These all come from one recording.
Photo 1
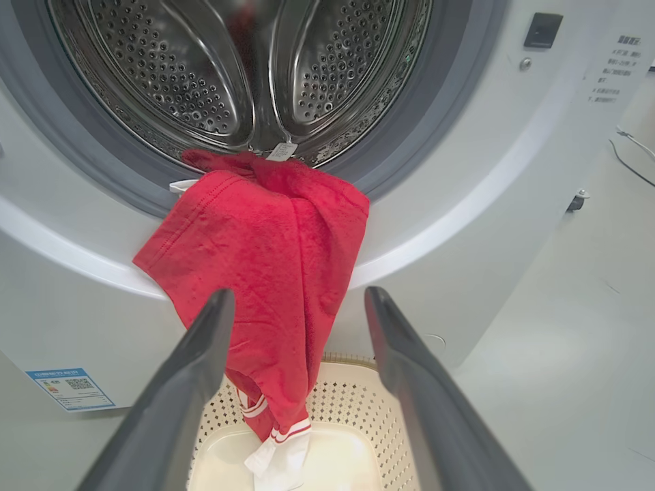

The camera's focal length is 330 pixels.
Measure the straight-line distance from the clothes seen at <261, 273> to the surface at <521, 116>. about 21 centimeters
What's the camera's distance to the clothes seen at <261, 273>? about 23 centimeters
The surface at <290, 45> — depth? about 44 centimeters
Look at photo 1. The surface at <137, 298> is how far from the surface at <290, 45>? about 37 centimeters
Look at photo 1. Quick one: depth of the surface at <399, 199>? about 27 centimeters
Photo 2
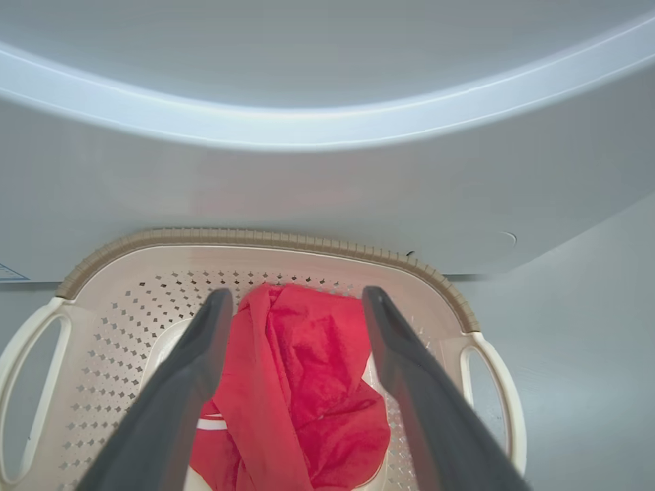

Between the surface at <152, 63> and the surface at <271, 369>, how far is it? about 18 centimeters
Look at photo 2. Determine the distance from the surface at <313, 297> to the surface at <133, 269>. about 13 centimeters
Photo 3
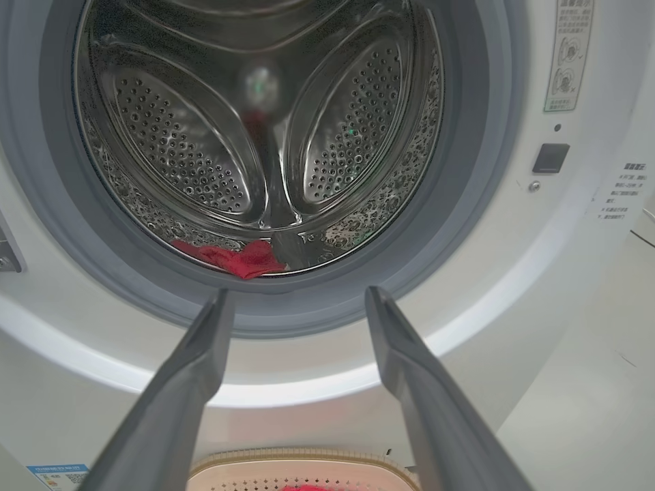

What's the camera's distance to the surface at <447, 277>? about 26 centimeters
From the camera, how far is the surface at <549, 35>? about 20 centimeters
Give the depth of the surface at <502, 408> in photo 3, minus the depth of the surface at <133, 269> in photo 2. 15 centimeters
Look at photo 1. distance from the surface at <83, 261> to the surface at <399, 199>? about 25 centimeters
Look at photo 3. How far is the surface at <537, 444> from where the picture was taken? about 52 centimeters
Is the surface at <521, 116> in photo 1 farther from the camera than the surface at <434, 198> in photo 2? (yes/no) yes
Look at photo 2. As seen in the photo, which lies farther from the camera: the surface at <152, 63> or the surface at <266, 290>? the surface at <266, 290>
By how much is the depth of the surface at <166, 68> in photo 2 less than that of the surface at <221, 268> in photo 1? 11 centimeters
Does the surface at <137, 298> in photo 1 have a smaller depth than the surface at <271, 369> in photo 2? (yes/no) no
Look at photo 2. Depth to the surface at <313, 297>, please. about 25 centimeters
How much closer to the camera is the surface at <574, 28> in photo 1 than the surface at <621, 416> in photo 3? 40 centimeters
